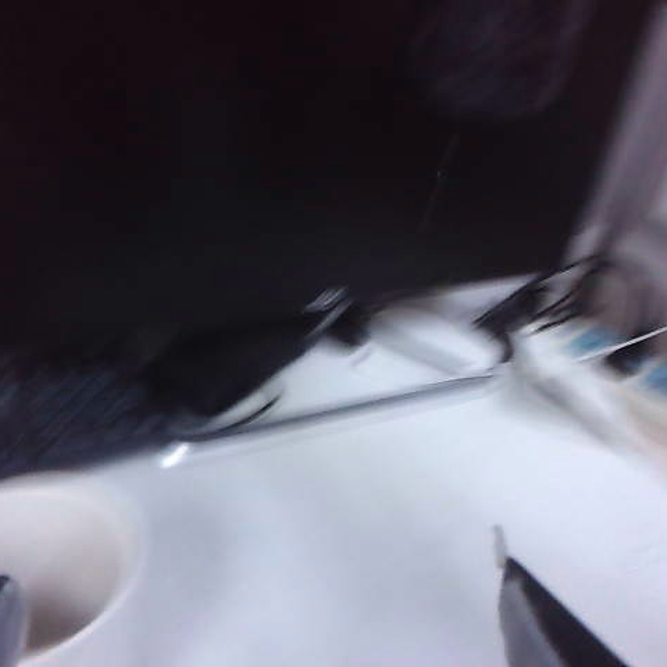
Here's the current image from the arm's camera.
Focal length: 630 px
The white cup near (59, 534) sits 28 cm from the camera.
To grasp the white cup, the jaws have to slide left.
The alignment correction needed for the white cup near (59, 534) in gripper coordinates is 11 cm to the left and 13 cm down.
